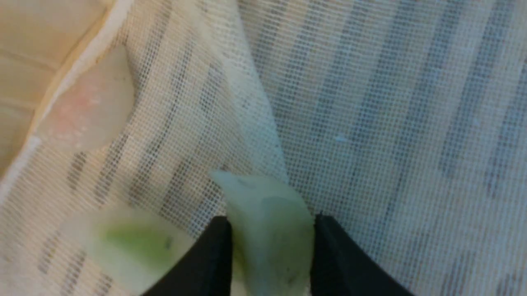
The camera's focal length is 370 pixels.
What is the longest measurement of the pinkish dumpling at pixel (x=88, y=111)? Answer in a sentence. Judging from the image, the pinkish dumpling at pixel (x=88, y=111) is about 37 millimetres long.
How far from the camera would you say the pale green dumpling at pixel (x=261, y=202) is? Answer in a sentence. From the lens, the pale green dumpling at pixel (x=261, y=202) is about 115 millimetres away.
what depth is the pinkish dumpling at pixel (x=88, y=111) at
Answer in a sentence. The range from the camera to the pinkish dumpling at pixel (x=88, y=111) is 128 millimetres.
